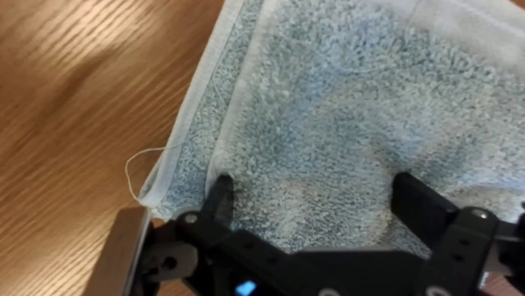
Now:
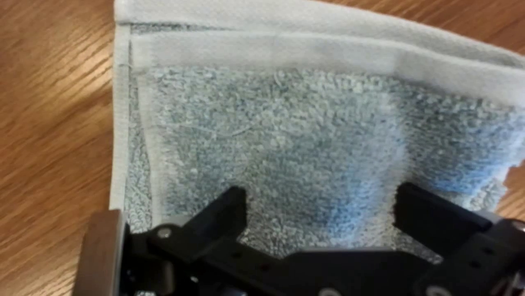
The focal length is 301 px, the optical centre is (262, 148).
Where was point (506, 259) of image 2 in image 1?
on the gripper
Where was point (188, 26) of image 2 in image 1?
out of view
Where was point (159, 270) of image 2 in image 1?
on the gripper
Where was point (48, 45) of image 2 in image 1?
out of view
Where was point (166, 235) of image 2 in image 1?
on the gripper
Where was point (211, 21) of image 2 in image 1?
out of view
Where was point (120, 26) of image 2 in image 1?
out of view
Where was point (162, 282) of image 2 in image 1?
on the gripper
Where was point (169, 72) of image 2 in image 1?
out of view
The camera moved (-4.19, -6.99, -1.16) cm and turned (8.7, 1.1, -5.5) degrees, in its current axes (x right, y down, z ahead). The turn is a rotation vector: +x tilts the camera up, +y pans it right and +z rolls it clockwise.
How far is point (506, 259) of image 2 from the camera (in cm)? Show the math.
Same point in image 1: it moves with the camera, so can't triangulate
Depth by eye ~ 8.3 cm
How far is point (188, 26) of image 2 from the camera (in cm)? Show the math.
Same point in image 1: out of view, so can't triangulate
Depth by eye ~ 13.2 cm
